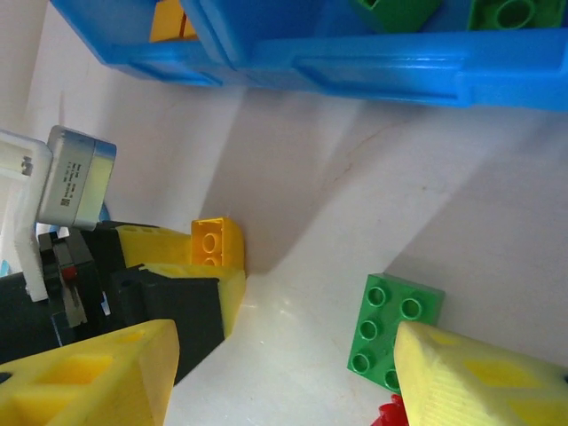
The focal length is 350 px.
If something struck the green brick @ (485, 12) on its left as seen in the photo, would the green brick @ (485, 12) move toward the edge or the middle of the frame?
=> the edge
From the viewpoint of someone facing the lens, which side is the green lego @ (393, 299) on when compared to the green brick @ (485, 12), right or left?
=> right
